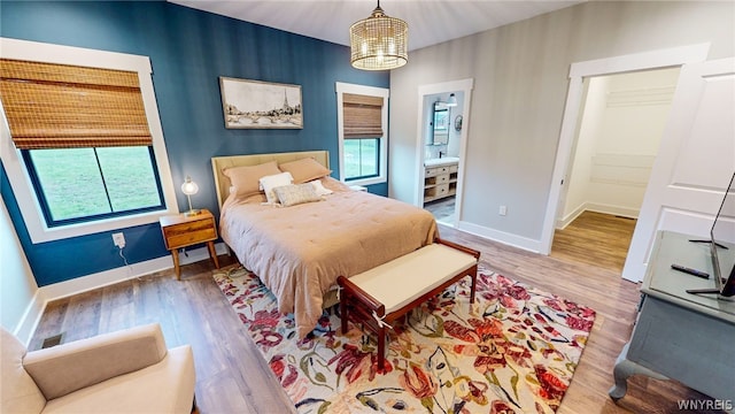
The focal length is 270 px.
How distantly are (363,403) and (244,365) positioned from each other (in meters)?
0.83

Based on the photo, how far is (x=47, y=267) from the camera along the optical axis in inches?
94.7

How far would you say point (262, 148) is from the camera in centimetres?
349

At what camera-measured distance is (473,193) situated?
12.8 feet

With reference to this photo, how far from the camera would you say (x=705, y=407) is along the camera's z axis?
1.46m

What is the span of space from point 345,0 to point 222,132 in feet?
6.36

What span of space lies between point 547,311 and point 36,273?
4429 millimetres

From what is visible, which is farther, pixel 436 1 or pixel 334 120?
pixel 334 120

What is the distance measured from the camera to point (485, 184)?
3.74 metres

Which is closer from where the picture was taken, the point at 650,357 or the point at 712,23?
the point at 650,357

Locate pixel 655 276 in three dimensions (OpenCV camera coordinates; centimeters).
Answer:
(149, 36, 140)

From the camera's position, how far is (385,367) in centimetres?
172

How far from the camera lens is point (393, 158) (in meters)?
4.93

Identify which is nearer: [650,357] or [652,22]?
[650,357]

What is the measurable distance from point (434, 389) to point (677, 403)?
1.33 meters

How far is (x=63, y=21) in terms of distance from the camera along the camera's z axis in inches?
86.4

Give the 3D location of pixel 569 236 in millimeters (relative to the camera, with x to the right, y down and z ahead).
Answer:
(2938, 427, 3924)

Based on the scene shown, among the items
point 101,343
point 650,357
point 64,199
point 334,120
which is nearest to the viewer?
point 101,343

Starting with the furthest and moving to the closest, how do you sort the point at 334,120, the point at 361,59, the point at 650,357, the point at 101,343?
the point at 334,120 → the point at 361,59 → the point at 650,357 → the point at 101,343

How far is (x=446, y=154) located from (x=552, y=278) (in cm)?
440

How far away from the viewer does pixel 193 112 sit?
2.92 m

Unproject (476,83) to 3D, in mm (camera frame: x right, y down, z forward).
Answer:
(1429, -1626, 3545)

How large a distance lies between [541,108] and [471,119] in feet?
2.73
